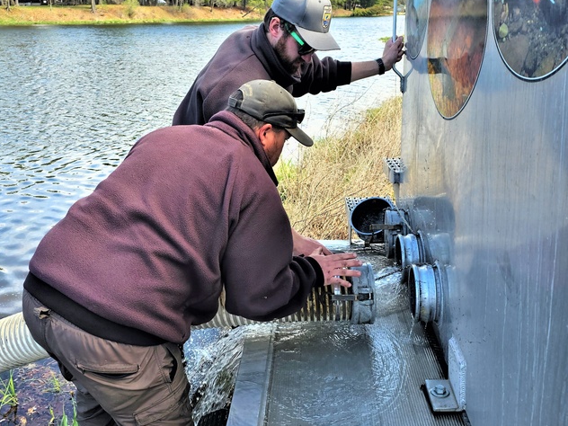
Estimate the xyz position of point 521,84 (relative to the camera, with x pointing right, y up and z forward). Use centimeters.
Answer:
(71, 38, 183)

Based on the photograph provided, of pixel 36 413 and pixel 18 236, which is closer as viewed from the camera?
pixel 36 413

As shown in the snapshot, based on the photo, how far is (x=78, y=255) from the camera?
7.87ft

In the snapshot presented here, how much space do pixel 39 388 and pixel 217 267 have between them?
3445mm

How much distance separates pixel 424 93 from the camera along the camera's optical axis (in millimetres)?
3290

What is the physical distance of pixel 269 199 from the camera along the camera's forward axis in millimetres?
2488

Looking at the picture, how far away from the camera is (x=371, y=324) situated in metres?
3.36

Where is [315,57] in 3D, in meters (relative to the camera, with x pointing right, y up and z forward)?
(0.23, 1.17, 4.63)

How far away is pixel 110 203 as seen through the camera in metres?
2.40

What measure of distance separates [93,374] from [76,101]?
1563 cm

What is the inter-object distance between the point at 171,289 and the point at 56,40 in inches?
1273

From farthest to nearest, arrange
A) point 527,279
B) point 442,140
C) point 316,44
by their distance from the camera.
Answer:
point 316,44 → point 442,140 → point 527,279

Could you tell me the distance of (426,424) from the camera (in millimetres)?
2567

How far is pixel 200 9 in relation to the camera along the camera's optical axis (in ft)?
196

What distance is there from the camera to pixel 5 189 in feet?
34.1

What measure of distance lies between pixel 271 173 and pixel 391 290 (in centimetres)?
127

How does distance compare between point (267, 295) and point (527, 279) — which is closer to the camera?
point (527, 279)

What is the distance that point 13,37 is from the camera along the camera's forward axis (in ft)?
107

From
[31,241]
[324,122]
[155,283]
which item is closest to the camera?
[155,283]

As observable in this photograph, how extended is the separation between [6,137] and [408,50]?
38.4 feet

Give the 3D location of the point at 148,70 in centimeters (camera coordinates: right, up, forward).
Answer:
(-483, 509, 2199)

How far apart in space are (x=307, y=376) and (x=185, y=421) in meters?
0.60

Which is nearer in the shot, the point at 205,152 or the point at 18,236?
the point at 205,152
